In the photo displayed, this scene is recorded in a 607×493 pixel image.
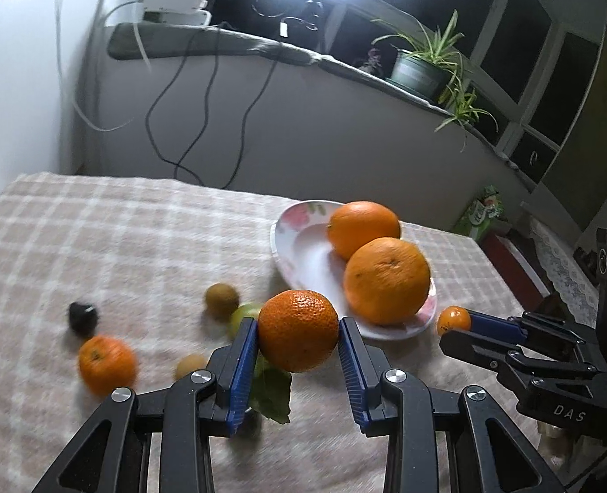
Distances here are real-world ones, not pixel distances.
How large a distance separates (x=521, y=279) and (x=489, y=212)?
258 millimetres

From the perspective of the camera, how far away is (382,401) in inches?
2.81

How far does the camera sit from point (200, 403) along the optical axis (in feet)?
0.222

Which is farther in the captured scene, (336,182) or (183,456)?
(336,182)

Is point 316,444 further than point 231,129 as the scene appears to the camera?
No

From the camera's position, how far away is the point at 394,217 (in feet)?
0.874

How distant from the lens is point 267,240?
0.923ft

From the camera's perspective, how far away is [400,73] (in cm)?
59.6

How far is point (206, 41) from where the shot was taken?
1.246ft

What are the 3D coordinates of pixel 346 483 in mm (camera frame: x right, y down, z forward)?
(29, 151, 125)

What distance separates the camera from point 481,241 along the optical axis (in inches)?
32.94

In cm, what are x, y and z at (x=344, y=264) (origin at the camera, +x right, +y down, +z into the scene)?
(4.2, 1.9, 28.2)

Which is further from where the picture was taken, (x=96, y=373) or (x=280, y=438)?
(x=280, y=438)

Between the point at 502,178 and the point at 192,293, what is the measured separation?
1083 millimetres

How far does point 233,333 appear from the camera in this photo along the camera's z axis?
0.174 m

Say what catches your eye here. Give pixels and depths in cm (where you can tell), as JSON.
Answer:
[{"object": "small yellowish fruit", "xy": [191, 365]}, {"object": "green leaf", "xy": [270, 392], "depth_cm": 11.1}, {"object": "bumpy tangerine", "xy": [297, 330], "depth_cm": 10.5}, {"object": "kumquat", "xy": [454, 320], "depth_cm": 15.4}, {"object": "plate", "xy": [304, 248], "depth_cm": 27.0}, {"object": "checked tablecloth", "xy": [103, 243], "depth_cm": 20.0}]

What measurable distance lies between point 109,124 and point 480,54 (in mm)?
1895

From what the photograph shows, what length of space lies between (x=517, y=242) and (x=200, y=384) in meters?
1.235
